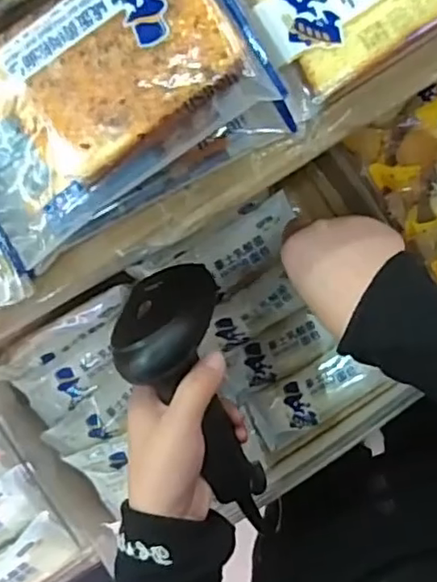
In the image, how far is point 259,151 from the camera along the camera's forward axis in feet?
1.096

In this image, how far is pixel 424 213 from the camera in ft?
1.443

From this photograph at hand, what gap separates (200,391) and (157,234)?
0.304 ft

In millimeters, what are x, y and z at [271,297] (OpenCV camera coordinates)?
(41, 7, 446)

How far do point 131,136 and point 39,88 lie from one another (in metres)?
0.050

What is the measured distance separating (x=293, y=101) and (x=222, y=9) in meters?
0.051

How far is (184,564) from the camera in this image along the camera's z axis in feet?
1.125

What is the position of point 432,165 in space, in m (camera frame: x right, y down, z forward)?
(0.152, -0.086, 0.426)

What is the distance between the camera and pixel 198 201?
33.8cm

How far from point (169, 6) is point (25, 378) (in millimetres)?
295

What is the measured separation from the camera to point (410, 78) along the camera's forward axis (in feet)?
1.043

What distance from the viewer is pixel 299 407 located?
0.471m

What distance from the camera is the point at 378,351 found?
1.105 feet

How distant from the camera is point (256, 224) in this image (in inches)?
18.05

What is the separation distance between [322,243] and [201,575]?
0.690 ft

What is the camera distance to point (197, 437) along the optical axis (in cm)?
36.1

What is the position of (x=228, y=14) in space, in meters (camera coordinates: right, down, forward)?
(0.008, -0.122, 0.296)
